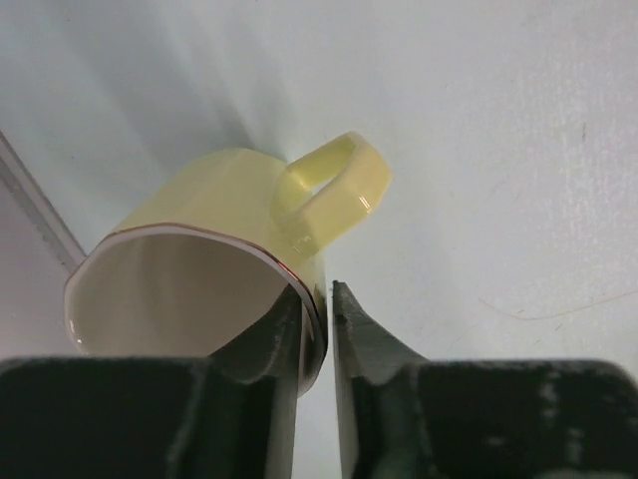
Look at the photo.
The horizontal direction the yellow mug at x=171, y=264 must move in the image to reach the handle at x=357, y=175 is right.
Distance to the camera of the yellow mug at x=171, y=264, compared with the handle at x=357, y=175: farther.
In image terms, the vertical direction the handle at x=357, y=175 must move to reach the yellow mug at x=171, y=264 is down.
